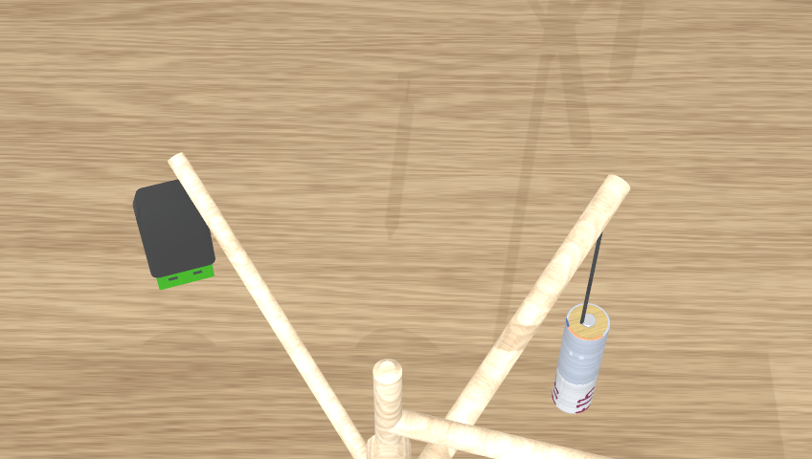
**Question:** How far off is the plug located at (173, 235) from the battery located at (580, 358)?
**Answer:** 19.3 cm.

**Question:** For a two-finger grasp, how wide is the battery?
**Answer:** 1.7 cm.

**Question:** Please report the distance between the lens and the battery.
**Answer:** 57.3 cm.

